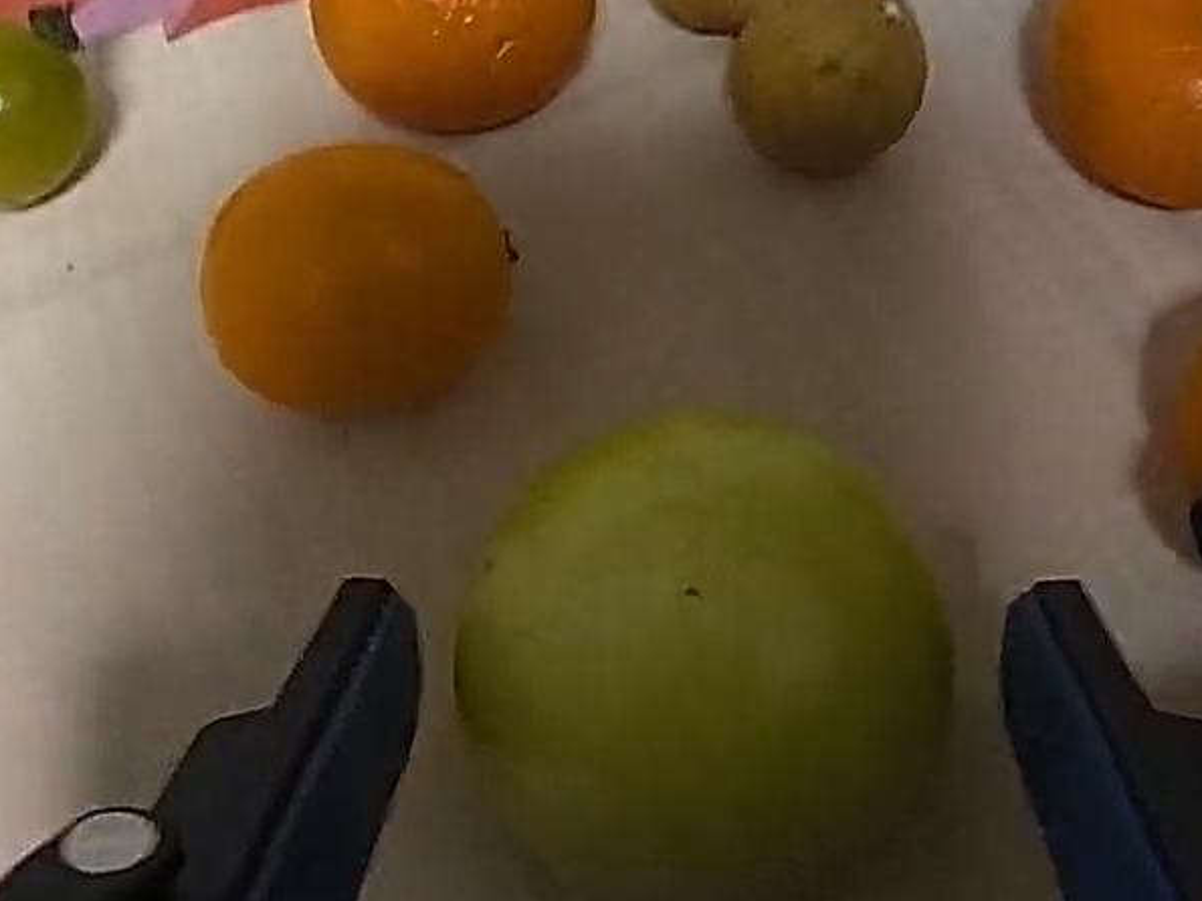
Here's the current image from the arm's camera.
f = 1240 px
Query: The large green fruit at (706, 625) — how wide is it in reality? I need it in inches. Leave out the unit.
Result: 1.7
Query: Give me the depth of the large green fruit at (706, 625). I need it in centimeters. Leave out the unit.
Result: 9.9
